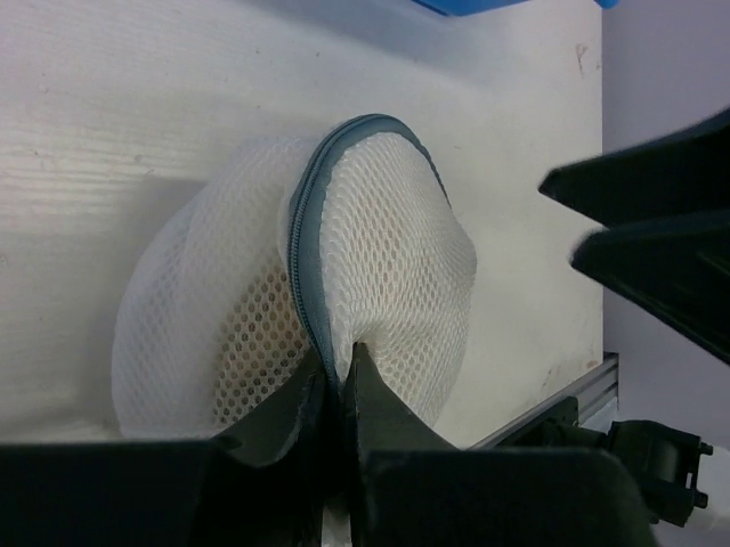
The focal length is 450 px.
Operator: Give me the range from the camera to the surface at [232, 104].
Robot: The distance between the lens and the surface at [232, 104] is 23.5 cm.
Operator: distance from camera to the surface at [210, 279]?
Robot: The distance from the camera to the surface at [210, 279] is 13.7 cm.
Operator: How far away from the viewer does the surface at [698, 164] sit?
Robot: The surface at [698, 164] is at a depth of 16.9 cm.
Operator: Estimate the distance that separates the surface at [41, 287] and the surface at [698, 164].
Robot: The distance separating the surface at [41, 287] and the surface at [698, 164] is roughly 26.3 cm.
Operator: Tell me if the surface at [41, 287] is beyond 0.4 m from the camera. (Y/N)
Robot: N
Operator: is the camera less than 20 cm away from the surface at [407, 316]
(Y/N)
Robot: Y
